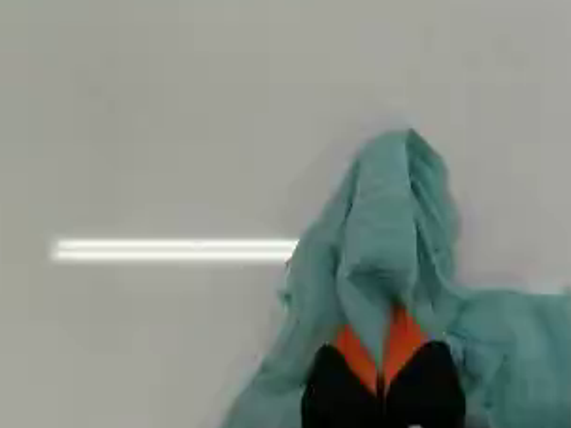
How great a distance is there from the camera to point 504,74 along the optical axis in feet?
0.740

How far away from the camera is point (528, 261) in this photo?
0.203 m

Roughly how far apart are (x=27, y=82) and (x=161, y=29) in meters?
0.075

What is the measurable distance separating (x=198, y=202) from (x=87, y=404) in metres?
0.109

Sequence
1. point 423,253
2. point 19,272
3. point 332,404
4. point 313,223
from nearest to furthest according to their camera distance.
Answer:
point 332,404 < point 423,253 < point 313,223 < point 19,272

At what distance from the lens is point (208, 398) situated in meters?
0.219

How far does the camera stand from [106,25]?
272 mm

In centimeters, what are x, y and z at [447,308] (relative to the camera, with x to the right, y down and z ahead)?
(7.2, 4.2, 18.9)

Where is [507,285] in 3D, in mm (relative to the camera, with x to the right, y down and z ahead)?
(108, 35, 202)

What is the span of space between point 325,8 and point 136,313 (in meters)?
0.185

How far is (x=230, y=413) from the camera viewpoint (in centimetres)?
20.9

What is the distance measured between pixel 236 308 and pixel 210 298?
1.4cm

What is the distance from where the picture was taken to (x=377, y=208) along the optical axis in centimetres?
19.7

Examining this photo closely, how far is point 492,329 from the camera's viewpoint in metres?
0.186

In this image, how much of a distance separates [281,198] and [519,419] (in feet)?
0.500

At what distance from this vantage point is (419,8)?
24.2cm

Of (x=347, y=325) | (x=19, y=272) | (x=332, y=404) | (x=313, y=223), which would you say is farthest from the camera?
(x=19, y=272)

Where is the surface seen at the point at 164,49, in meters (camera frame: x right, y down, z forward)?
(-0.061, -0.085, 0.264)

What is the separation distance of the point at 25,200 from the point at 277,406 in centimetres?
16.6

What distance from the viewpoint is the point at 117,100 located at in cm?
26.2

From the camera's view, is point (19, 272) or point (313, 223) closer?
point (313, 223)

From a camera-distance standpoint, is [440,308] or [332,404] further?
[440,308]

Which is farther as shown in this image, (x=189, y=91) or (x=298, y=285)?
(x=189, y=91)
